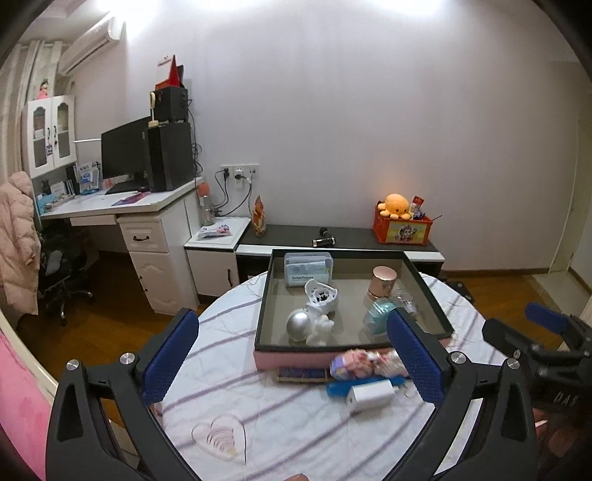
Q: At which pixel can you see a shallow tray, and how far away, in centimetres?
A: (315, 357), 26 cm
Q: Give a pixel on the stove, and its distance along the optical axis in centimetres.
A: not in view
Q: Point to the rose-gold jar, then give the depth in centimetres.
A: (383, 283), 37 cm
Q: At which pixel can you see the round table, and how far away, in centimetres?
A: (296, 437), 19 cm
